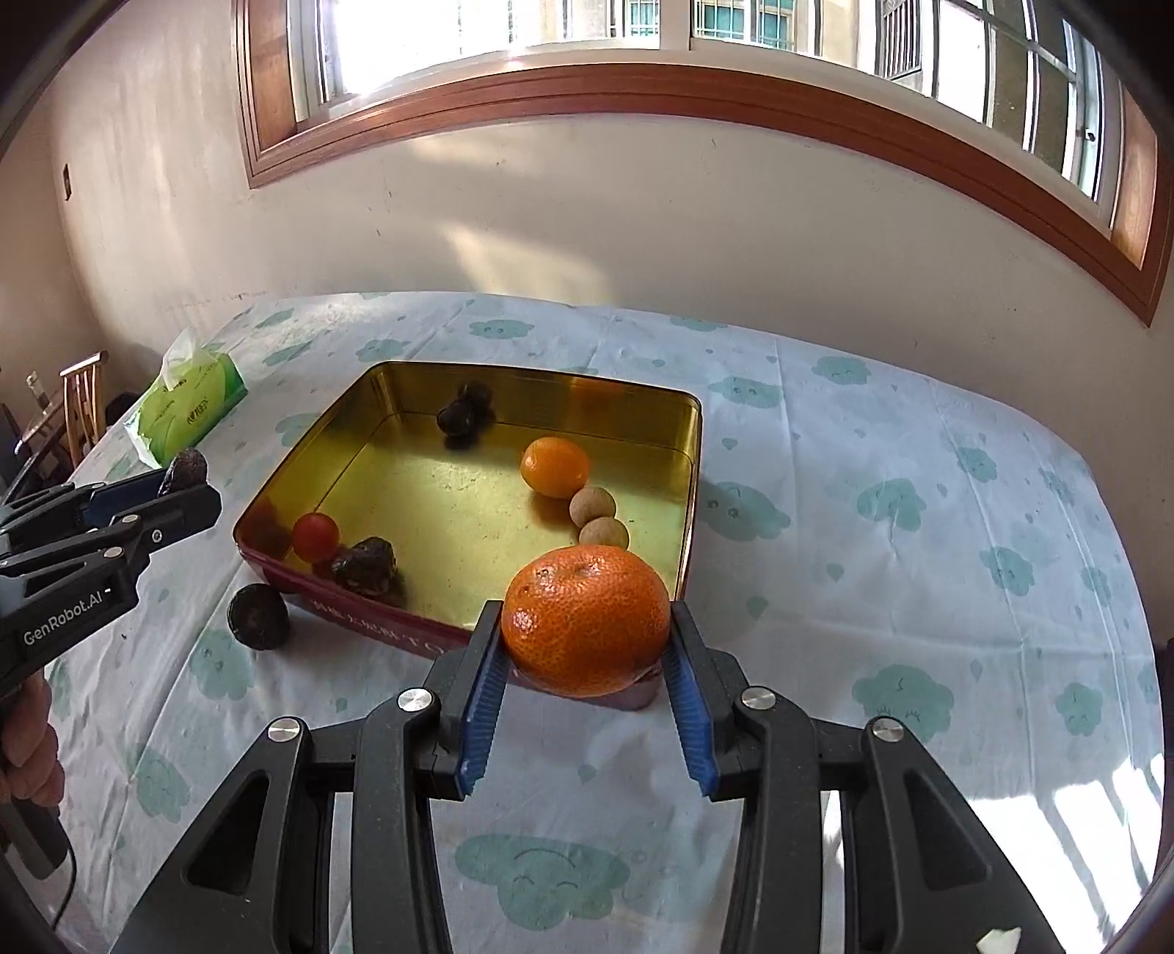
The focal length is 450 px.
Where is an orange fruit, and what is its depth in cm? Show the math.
Pixel: (585, 614)
Endpoints: (501, 621), (668, 621)
Size in pixels = 668 - 501 = 167 px
Actual size: about 3.9 cm
Depth = focal length * actual size / size in pixels = 450 * 3.9 / 167 = 10.5 cm
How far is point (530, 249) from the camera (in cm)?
54.7
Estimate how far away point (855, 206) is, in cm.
36.6
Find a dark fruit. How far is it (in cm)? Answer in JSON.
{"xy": [258, 617], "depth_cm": 19.1}
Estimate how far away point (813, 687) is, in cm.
18.6
